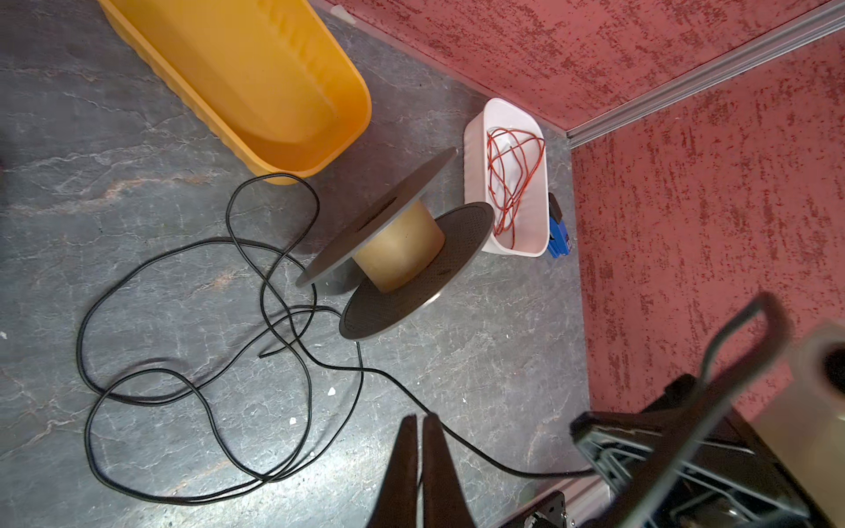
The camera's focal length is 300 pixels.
the cardboard core est. width:
48 mm
the cardboard core length:
75 mm
Euclidean the yellow bin at (x=253, y=63)–the cardboard core at (x=406, y=246):
287 mm
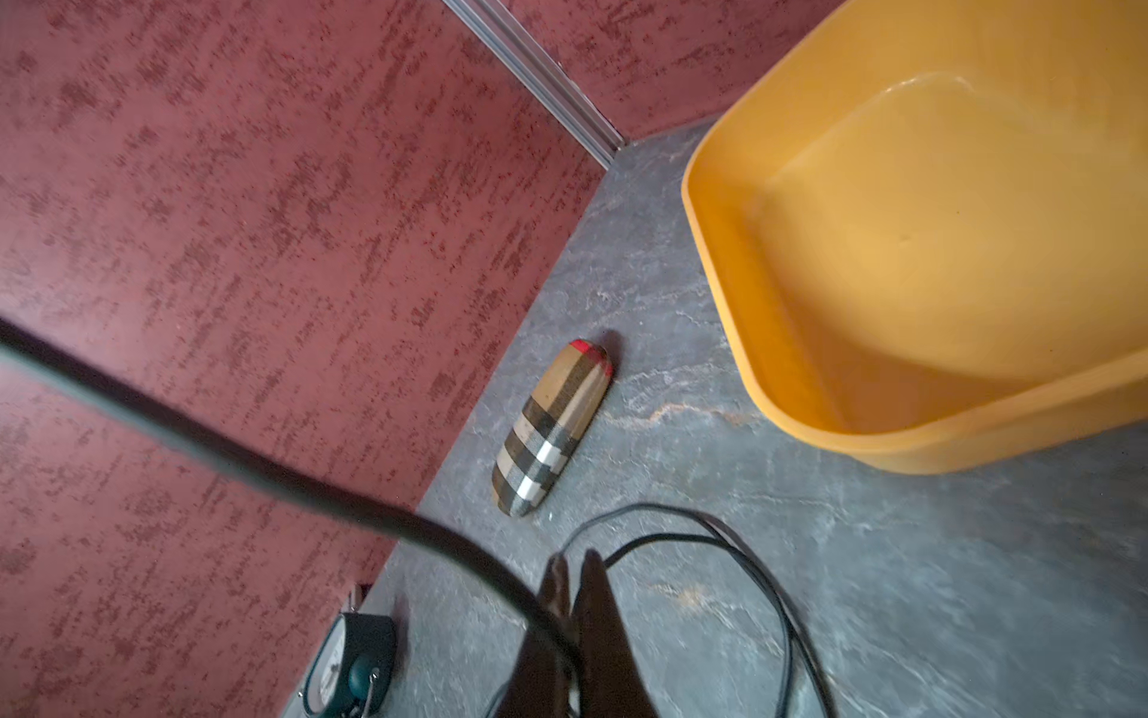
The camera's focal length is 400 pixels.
the plaid case est. width:
57 mm
the plaid case length:
155 mm
Euclidean the plaid case at (x=564, y=399)–the orange tray at (x=915, y=192):
259 mm
